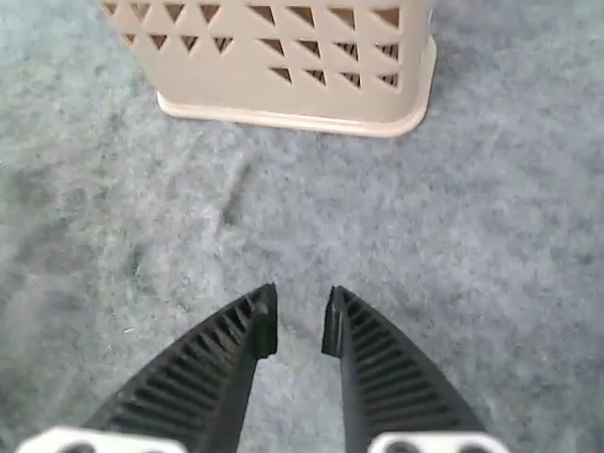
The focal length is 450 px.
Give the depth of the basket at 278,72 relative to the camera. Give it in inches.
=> Depth: 7.9 inches.
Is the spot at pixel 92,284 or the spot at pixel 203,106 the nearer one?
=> The spot at pixel 92,284 is in front.
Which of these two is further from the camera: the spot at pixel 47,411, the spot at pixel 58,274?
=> The spot at pixel 58,274, by depth.
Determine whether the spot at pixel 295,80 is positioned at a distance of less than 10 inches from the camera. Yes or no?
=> yes
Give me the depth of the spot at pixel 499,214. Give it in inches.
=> Close to 7.3 inches.
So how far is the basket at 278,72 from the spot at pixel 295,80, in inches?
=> Looks like 0.3 inches.
